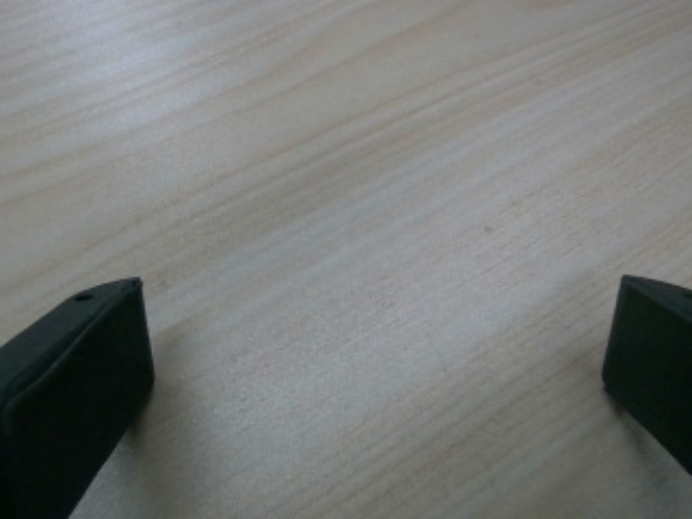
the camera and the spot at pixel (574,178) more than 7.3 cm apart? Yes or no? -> yes
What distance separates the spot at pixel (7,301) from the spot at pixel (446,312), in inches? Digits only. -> 4.1
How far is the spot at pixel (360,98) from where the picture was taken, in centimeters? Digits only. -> 13.7
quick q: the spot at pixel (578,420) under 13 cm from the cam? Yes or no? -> yes
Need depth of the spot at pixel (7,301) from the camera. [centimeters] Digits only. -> 10.8
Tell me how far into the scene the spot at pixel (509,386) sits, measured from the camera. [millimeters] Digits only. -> 104
